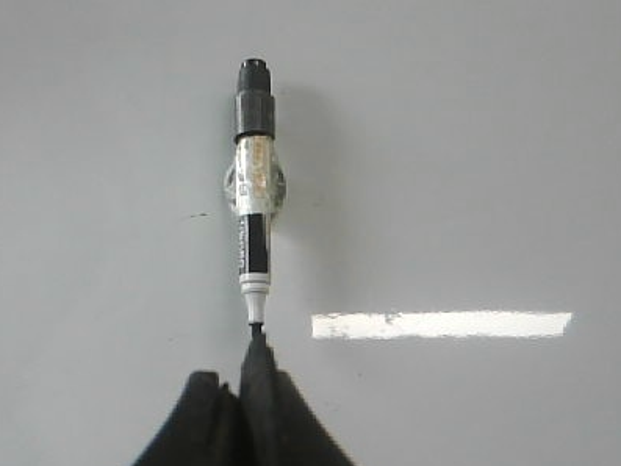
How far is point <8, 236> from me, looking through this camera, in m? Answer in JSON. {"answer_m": 0.368}
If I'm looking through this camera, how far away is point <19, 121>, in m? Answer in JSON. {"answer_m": 0.380}
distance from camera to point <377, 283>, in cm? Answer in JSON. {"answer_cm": 37.7}
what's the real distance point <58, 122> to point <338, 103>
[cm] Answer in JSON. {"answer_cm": 14.2}
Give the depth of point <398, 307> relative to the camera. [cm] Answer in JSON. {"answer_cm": 37.5}
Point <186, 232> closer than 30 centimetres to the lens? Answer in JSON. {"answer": false}
